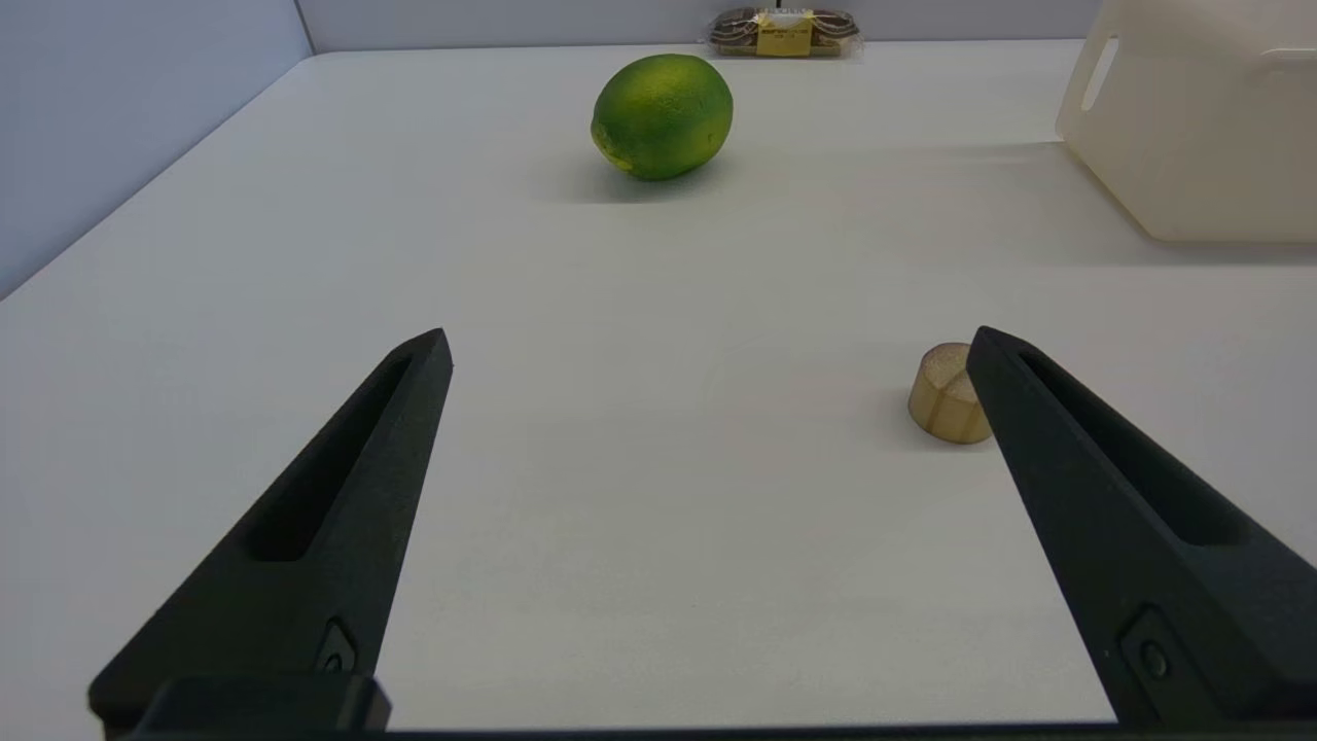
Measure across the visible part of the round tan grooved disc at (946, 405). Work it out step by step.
Physical span ≈ 3.5 cm
Edges: (931, 348), (956, 444)
Span in the image = sqrt((956 - 931)^2 + (444 - 348)^2) = 99 px
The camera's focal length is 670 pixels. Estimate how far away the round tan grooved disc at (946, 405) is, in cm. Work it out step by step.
Distance = focal length * physical span / span in the image = 670 * 3.5 / 99 = 23.7 cm
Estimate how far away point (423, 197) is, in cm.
38.0
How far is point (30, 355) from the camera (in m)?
0.282
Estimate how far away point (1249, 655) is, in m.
0.062
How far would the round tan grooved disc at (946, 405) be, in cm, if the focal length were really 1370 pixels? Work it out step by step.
Distance = focal length * physical span / span in the image = 1370 * 3.5 / 99 = 48.4 cm
